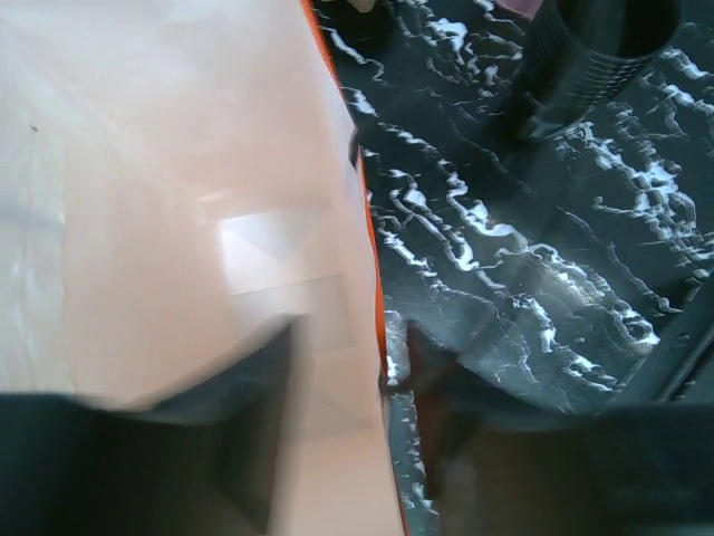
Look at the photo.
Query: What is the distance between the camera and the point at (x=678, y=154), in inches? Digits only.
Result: 16.9
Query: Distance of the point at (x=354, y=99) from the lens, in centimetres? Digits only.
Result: 43.4
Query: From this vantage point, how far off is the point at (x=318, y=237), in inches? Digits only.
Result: 15.5
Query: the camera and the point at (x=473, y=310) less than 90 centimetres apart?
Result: Yes
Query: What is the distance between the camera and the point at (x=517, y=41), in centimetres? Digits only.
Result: 44.9
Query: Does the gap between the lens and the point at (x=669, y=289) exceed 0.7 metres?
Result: No
